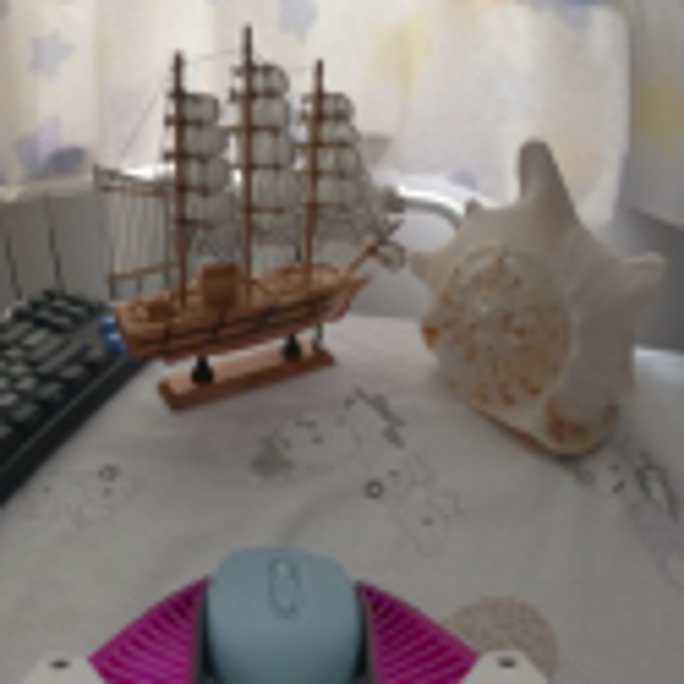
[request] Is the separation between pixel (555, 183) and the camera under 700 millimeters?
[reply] yes
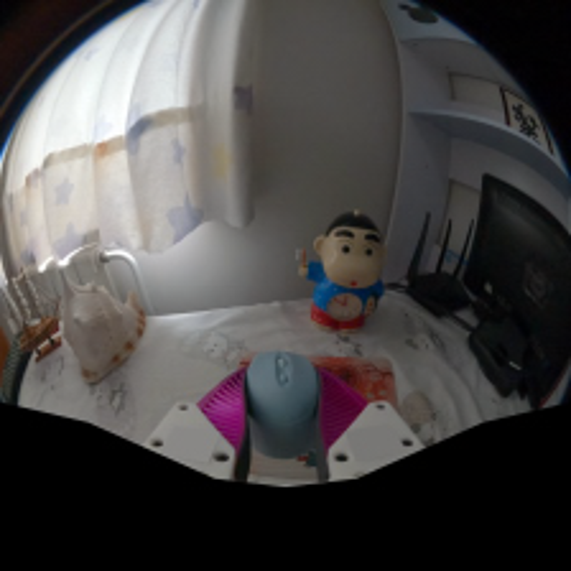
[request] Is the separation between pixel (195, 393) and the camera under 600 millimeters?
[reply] yes
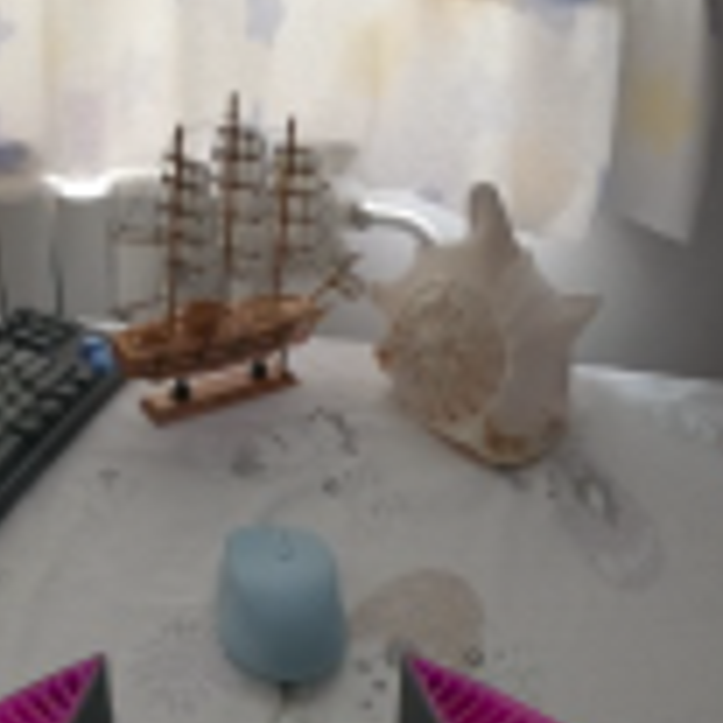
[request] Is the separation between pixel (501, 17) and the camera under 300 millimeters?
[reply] no
